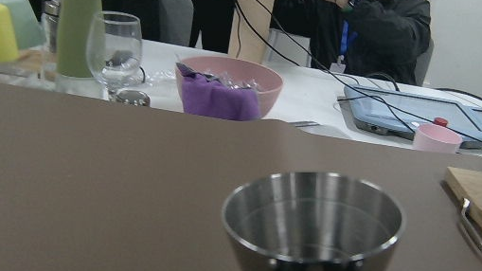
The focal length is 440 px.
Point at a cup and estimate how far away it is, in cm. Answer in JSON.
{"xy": [313, 236], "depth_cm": 13.4}
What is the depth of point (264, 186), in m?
0.13
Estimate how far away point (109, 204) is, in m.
0.38
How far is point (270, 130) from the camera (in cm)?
57.0
